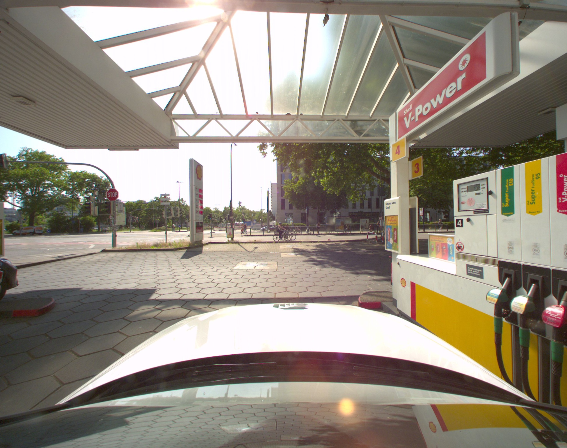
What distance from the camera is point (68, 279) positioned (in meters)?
6.04

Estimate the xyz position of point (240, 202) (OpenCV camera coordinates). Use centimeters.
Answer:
(-1035, -445, 4665)

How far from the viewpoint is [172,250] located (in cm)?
1209

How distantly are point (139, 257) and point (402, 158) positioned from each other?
11446 mm

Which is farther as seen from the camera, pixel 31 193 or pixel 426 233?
pixel 31 193

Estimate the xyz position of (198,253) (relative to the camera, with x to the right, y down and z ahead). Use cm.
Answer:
(-458, 158, 1097)

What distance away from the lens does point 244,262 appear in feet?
27.7

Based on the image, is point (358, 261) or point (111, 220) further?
point (111, 220)

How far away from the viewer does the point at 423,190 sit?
167ft

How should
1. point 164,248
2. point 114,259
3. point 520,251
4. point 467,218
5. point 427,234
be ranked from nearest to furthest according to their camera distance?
1. point 520,251
2. point 467,218
3. point 427,234
4. point 114,259
5. point 164,248

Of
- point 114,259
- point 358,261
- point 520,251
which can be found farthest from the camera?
point 114,259

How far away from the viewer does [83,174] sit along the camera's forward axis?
53340mm

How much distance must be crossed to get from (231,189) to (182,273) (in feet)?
46.6

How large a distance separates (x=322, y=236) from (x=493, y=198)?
86.6ft

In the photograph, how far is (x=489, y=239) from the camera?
1.75m

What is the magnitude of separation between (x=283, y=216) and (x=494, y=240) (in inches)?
2562

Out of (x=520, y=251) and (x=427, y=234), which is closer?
(x=520, y=251)

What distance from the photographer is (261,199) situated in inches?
2164

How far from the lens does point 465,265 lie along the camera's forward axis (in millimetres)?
1983

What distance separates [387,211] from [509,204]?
6.54 feet

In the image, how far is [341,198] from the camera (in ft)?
189

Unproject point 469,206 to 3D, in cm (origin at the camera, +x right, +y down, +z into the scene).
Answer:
(168, -15, 195)

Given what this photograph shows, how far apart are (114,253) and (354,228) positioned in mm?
37681
